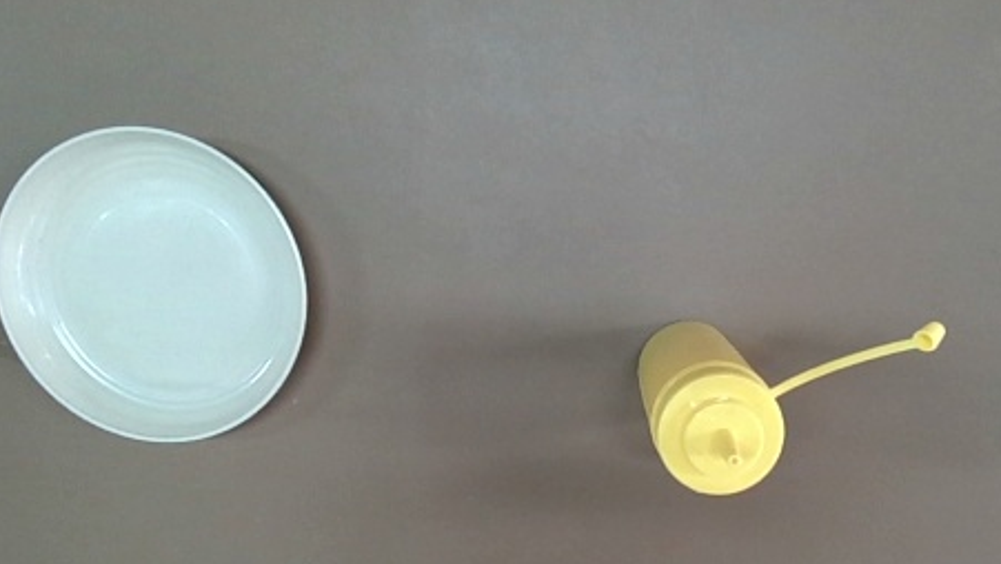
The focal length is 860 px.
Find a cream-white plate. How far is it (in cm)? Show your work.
Location: (149, 274)
Edge pixels: (32, 167), (266, 401)
Size in the image = sqrt((266 - 32)^2 + (401 - 167)^2) = 331 px
Real size ≈ 20.0 cm
Distance from the camera = focal length * real size / size in the image = 860 * 20.0 / 331 = 52.0 cm
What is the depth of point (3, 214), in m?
0.530
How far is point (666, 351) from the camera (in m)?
0.499
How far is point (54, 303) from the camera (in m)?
0.555
